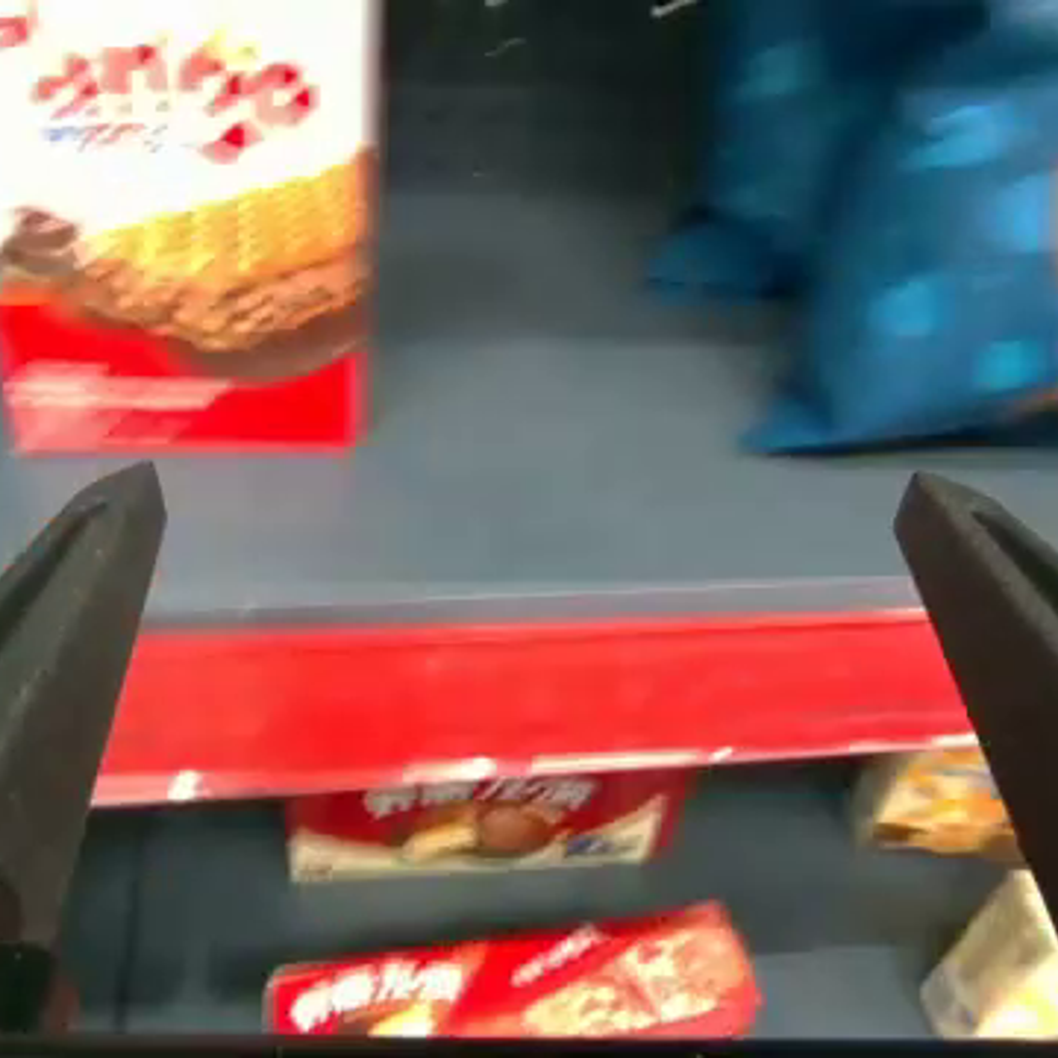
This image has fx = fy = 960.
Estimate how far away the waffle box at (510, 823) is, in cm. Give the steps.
True size ≈ 26.7 cm
Edges: (288, 837), (678, 814)
Size in the image = sqrt((678 - 288)^2 + (837 - 814)^2) = 391 px
Depth = focal length * true size / size in the image = 960 * 26.7 / 391 = 65.6 cm
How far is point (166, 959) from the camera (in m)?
0.607
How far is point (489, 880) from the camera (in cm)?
66.3
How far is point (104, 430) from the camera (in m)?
0.306
